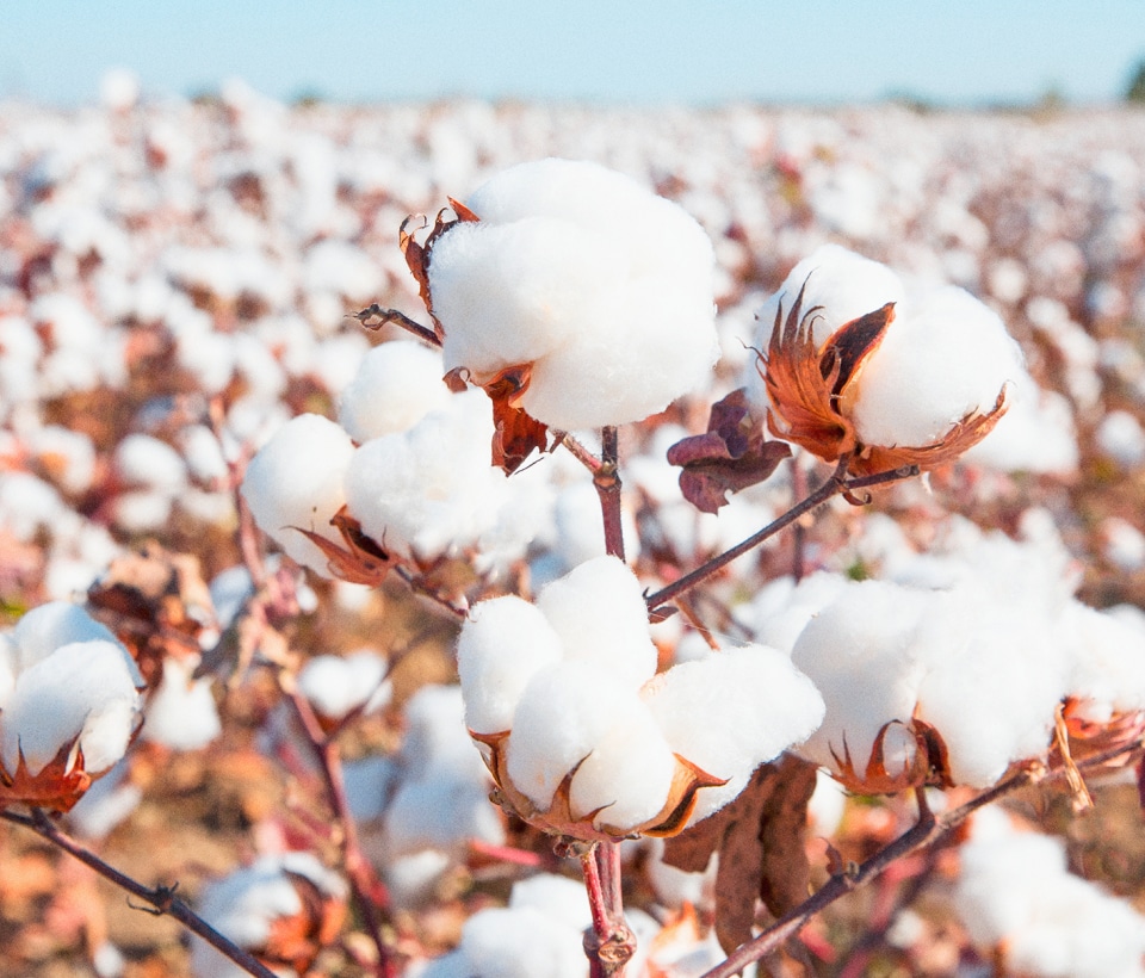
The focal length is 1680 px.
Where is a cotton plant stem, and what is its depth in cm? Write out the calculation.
Position in the image: (779, 525)
Endpoints: (648, 601), (913, 465)
Size in the image = √((913 - 648)² + (601 - 465)²) = 298 px
Actual size ≈ 7.7 cm
Depth = focal length · actual size / size in the image = 1680 · 7.7 / 298 = 43.4 cm
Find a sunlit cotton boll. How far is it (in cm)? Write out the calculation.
Position in the image: (577, 292)
Endpoints: (446, 233), (716, 357)
Size in the image = √((716 - 446)² + (357 - 233)²) = 297 px
Actual size ≈ 6.9 cm
Depth = focal length · actual size / size in the image = 1680 · 6.9 / 297 = 39.0 cm
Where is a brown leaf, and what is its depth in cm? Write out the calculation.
Position in the image: (753, 847)
Endpoints: (719, 942), (793, 756)
Size in the image = √((793 - 719)² + (942 - 756)²) = 200 px
Actual size ≈ 5.9 cm
Depth = focal length · actual size / size in the image = 1680 · 5.9 / 200 = 49.6 cm
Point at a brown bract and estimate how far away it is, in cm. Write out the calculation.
Position in the image: (586, 821)
Endpoints: (497, 787), (691, 814)
Size in the image = √((691 - 497)² + (814 - 787)²) = 196 px
Actual size ≈ 4.5 cm
Depth = focal length · actual size / size in the image = 1680 · 4.5 / 196 = 38.6 cm
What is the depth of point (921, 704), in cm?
43.6
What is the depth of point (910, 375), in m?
0.417
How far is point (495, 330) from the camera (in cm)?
38.7
